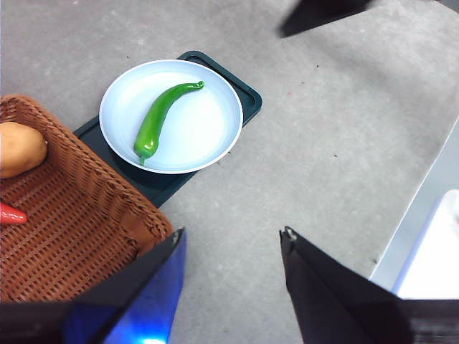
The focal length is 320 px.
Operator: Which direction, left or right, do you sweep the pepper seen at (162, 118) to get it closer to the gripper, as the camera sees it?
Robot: right
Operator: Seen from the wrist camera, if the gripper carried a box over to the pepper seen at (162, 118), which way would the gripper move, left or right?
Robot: left
